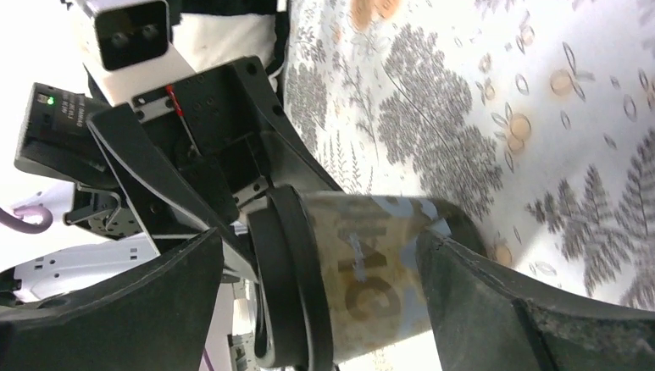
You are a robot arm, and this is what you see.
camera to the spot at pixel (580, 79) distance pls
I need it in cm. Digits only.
13.4
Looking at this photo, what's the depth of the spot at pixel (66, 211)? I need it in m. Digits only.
0.321
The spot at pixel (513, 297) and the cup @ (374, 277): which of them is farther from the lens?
cup @ (374, 277)
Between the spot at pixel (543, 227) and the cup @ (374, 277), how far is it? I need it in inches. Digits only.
2.9
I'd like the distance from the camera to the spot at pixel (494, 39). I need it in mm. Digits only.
169
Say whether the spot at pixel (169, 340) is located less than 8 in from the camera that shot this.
Yes
